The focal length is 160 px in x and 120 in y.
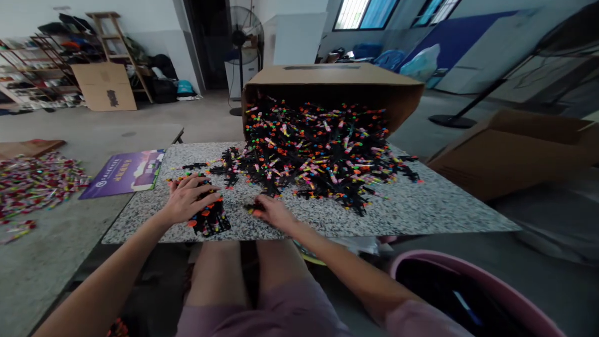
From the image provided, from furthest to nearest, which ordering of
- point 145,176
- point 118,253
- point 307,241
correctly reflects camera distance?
point 145,176
point 307,241
point 118,253

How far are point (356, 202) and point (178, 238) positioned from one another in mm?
535

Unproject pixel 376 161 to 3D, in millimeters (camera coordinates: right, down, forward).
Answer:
(268, -36, 717)

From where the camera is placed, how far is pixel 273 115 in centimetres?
59.2

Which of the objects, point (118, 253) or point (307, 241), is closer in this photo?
point (118, 253)

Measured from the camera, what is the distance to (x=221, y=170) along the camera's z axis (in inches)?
20.56

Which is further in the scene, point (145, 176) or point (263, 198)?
point (145, 176)

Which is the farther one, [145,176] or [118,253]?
[145,176]

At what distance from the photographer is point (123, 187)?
0.39m

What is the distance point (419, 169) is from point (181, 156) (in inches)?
39.27

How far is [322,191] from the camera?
0.54 metres

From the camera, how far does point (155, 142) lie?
0.63m

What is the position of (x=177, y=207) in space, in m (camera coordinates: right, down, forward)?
(-0.212, 0.094, 0.226)

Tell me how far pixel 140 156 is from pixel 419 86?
3.506 ft

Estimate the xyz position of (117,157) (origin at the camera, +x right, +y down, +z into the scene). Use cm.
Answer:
(-81.5, -6.9, 49.0)

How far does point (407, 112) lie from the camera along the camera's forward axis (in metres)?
0.69

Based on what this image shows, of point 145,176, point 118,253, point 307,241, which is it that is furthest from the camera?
point 145,176

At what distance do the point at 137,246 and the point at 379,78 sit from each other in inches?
33.69

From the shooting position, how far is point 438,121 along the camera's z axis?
283.1cm

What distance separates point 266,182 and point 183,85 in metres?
3.11

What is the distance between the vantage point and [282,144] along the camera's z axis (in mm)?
582

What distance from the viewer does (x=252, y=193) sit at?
1.645 ft

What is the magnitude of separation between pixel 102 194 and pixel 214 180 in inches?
15.28
